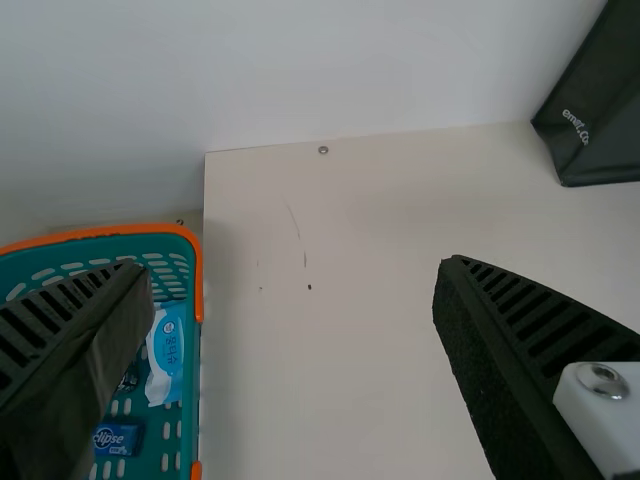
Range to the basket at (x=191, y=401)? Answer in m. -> Somewhere near 0.358 meters.
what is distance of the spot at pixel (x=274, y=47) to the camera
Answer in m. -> Roughly 0.432 meters from the viewpoint.
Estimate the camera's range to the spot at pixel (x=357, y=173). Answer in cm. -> Around 54.3 centimeters.
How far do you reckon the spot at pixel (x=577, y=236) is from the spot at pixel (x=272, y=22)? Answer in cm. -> About 44.7 centimeters.
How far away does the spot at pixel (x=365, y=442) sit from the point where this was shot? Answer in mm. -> I'd estimate 385 millimeters.
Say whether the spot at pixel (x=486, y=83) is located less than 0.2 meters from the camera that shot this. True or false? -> false
